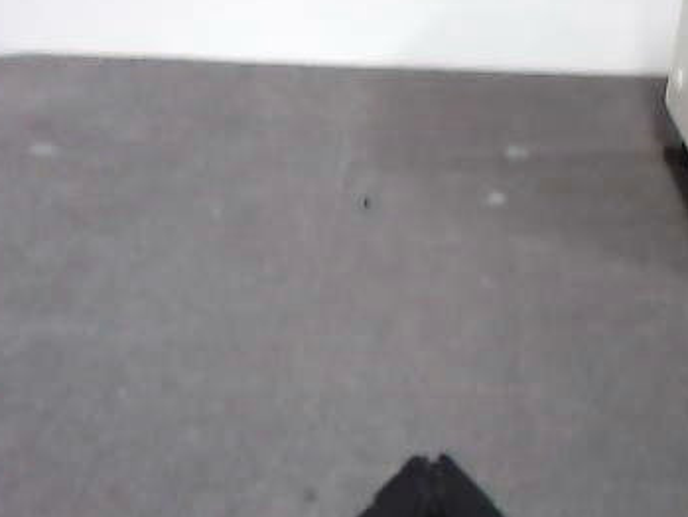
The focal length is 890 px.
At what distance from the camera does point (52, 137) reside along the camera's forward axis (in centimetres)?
62.0

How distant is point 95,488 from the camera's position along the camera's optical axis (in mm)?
321

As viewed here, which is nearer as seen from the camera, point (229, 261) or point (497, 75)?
point (229, 261)

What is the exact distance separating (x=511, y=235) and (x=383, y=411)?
17.1 centimetres

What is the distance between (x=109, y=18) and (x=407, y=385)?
1.722 feet

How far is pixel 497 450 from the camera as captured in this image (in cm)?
33.1

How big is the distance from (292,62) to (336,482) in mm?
523

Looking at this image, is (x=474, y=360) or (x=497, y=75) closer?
(x=474, y=360)

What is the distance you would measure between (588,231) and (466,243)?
71 mm

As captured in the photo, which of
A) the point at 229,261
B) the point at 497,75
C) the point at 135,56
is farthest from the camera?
the point at 135,56

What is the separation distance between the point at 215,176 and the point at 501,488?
31.1 cm

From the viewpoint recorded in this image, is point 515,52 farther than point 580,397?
Yes

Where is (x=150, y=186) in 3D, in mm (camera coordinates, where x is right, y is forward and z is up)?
(-114, 548, 42)

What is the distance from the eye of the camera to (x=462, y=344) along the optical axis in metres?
0.393

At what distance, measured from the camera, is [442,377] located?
37.3 centimetres

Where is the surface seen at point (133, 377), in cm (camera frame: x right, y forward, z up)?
(-8.7, 37.8, -5.0)

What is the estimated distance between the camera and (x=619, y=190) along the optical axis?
535 mm

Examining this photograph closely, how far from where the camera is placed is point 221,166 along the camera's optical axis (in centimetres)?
57.6

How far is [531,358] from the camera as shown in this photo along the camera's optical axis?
383mm

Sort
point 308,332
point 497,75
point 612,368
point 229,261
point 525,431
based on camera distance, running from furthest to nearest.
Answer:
1. point 497,75
2. point 229,261
3. point 308,332
4. point 612,368
5. point 525,431

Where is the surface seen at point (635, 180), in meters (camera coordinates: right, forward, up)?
(0.182, 0.550, 0.049)

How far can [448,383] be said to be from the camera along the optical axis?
0.368 metres

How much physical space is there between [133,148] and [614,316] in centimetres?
33.8
